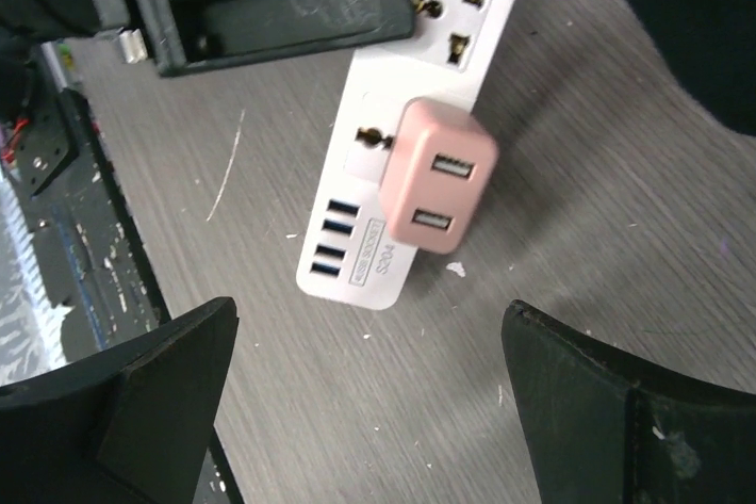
Sideways adjustment for the white power strip?

Left: 0.006 meters

